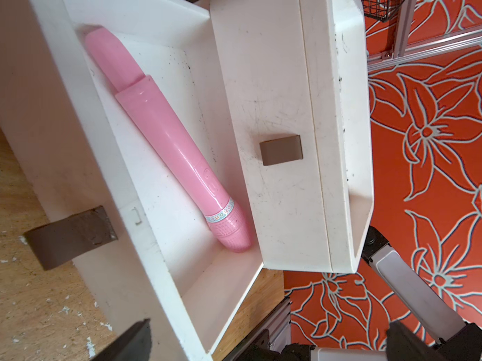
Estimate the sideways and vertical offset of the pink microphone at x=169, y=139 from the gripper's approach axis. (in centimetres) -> Left 8.3 cm and up 4.1 cm.
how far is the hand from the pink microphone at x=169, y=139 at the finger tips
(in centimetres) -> About 17.0 cm.
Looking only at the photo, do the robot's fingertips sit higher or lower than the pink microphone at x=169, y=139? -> Lower.
